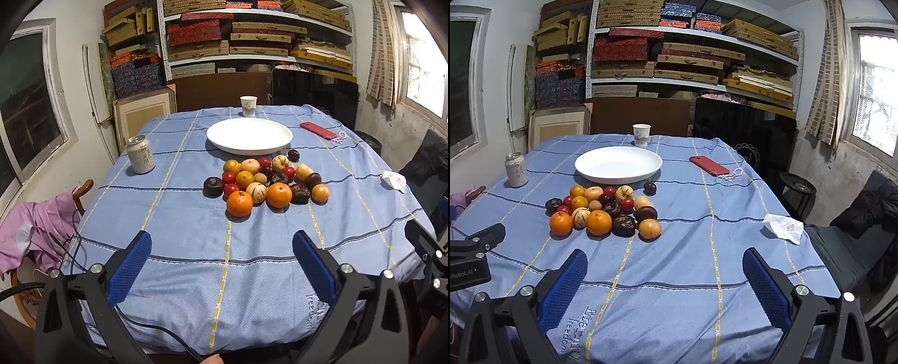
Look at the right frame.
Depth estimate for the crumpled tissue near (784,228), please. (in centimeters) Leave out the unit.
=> 35.2
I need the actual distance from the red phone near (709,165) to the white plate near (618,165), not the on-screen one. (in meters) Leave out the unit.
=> 0.298
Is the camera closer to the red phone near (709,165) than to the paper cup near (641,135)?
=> yes
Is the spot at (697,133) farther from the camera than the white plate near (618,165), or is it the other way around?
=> spot at (697,133)
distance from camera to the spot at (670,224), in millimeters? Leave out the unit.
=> 371
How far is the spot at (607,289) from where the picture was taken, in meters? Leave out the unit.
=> 0.222
